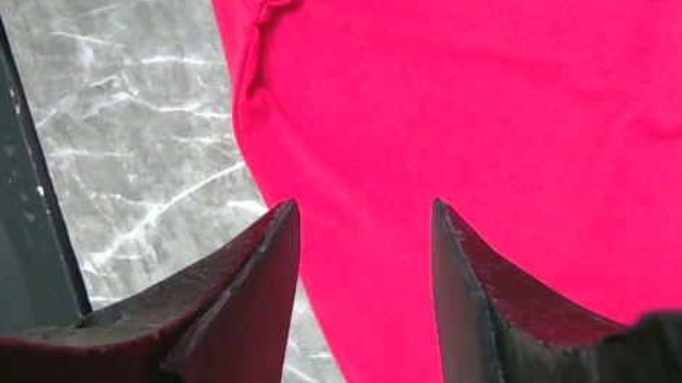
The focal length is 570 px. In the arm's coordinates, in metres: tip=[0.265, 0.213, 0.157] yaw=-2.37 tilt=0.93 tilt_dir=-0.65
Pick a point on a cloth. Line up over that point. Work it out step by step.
Cloth: at (547, 16)
Spot straight below the gripper: (432, 193)
Error right in the image ≈ 0.057 m
Error up in the image ≈ 0.087 m
Image right, in the arm's axes = (cos(yaw), sin(yaw)) = (cos(-2.37), sin(-2.37)) = (-0.717, -0.697)
Image up, in the arm's axes = (-sin(yaw), cos(yaw)) = (0.697, -0.717)
Move = error right × image right + error up × image up = 0.057 × (-0.717, -0.697) + 0.087 × (0.697, -0.717) = (0.020, -0.102) m
Goal = tip + move = (0.265, 0.213) + (0.020, -0.102) = (0.285, 0.111) m
Length of the move = √(0.020² + (-0.102)²) = 0.104 m
Lined up before moving (within 0.02 m)? 0.104 ≥ 0.02, so no
